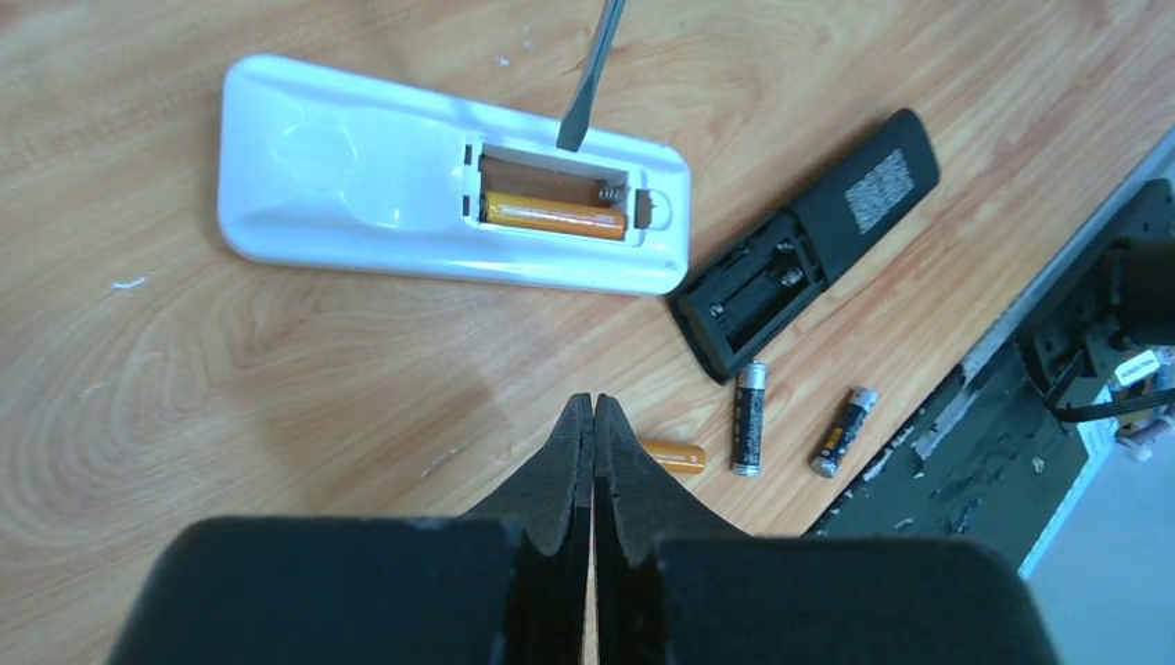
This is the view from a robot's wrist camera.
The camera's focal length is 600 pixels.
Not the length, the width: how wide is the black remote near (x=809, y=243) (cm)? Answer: 3.6 cm.
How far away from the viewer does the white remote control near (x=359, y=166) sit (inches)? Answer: 5.7 in.
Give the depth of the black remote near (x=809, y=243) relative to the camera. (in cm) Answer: 22.7 cm.
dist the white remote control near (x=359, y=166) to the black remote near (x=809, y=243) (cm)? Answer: 16.1 cm.
